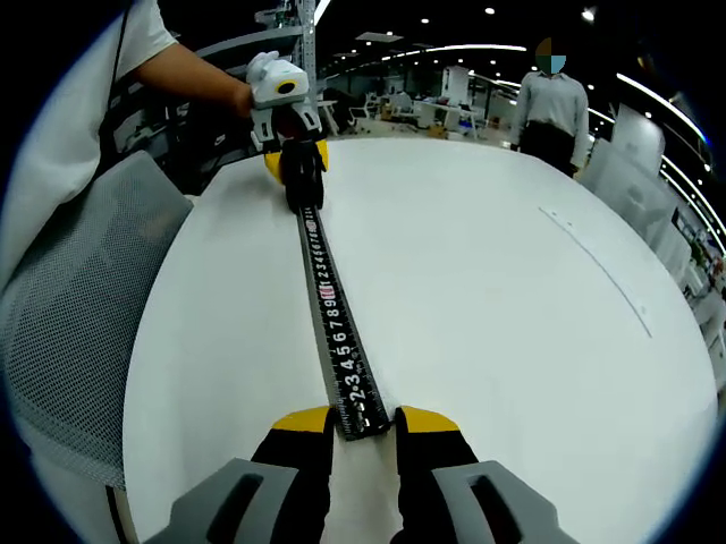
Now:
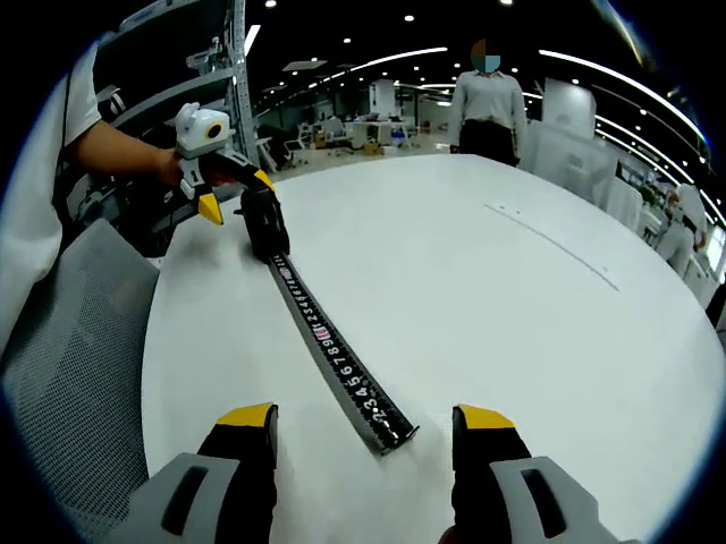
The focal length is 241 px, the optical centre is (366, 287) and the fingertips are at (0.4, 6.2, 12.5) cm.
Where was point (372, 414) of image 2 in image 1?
[350, 391]
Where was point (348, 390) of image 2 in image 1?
[334, 358]
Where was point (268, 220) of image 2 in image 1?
[304, 170]
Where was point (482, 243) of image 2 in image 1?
[525, 244]
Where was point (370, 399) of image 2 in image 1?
[353, 375]
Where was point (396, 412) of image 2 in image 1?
[376, 397]
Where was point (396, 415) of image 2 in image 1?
[375, 400]
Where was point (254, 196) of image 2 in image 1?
[296, 145]
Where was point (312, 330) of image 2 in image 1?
[318, 286]
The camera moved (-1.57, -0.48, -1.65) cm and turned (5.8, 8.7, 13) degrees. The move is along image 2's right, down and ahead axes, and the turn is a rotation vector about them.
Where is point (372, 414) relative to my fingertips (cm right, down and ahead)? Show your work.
In image 1: (350, 391)
Lens distortion: small
Without the rotation = (350, 391) rotated by (-5.8, -8.7, -13) degrees = (340, 428)
Disparity in x = 340 - 372 = -32 px
Pixels from centre = 340 - 366 = -26 px
Depth = (focal length · move right - pixels from centre · move ahead) / disparity = (241 · (-1.57) - (-26) · (-1.65)) / (-32) = (-378.37 - 42.9) / (-32) = -421.27 / (-32) = 13.2 cm
Right of the camera ≈ 0.4 cm
Down from the camera ≈ 7.7 cm
From the fingertips = (right, down, depth) - fingertips = (0.4, 7.7, 13.2) - (0.4, 6.2, 12.5) = (0.0, 1.5, 0.7) cm
Between the fingers? maybe
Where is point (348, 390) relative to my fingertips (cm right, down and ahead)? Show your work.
In image 1: (334, 358)
Lens distortion: small
Without the rotation = (334, 358) rotated by (-5.8, -8.7, -13) degrees = (315, 398)
Disparity in x = 315 - 348 = -33 px
Pixels from centre = 315 - 366 = -51 px
Depth = (focal length · move right - pixels from centre · move ahead) / disparity = (241 · (-1.57) - (-51) · (-1.65)) / (-33) = (-378.37 - 84.15) / (-33) = -462.52 / (-33) = 14.0 cm
Right of the camera ≈ -1.1 cm
Down from the camera ≈ 6.4 cm
From the fingertips = (right, down, depth) - fingertips = (-1.1, 6.4, 14.0) - (0.4, 6.2, 12.5) = (-1.5, 0.2, 1.5) cm
Between the fingers? maybe
